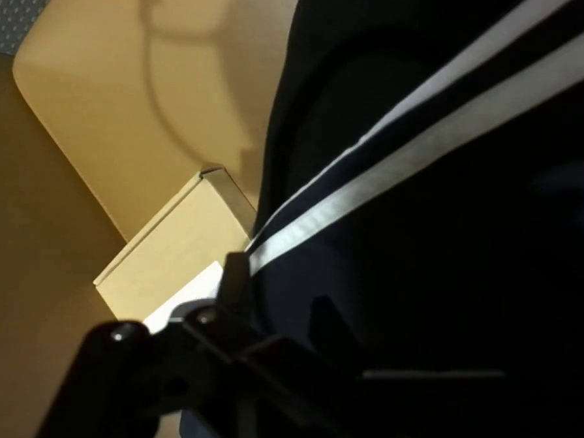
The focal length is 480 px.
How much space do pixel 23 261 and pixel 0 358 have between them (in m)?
0.080

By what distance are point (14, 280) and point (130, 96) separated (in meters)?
0.167

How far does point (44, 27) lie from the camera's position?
0.439 m

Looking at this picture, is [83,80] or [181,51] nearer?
[181,51]

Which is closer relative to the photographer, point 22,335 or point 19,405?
point 19,405

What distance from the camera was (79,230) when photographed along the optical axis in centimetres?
41.5

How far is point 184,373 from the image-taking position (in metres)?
0.112

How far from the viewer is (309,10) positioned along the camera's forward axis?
0.686ft

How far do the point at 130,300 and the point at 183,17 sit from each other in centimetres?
22.1

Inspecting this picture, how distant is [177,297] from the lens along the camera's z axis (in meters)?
0.357

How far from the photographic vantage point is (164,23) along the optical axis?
1.201ft

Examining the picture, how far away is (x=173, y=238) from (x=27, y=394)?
13.4 cm

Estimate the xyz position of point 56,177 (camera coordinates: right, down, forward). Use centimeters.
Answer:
(-21.1, -3.7, 43.0)

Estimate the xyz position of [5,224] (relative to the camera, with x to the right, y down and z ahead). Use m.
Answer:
(-0.219, 0.004, 0.366)

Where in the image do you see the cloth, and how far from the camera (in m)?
[382,73], 0.186 m

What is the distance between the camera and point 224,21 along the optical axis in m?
0.337

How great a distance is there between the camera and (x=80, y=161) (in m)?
0.440

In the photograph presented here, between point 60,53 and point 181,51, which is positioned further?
point 60,53
